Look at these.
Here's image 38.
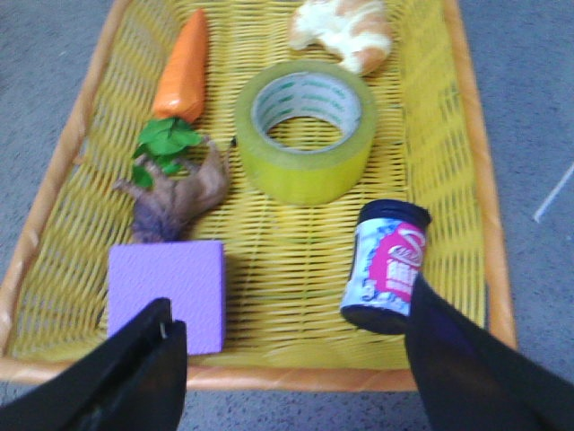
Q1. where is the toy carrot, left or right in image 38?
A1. left

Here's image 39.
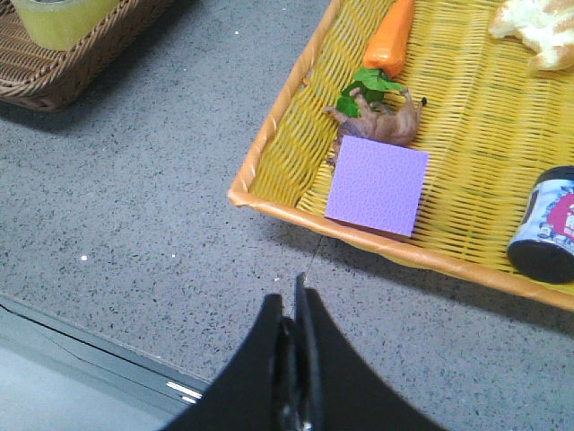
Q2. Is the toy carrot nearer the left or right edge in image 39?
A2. right

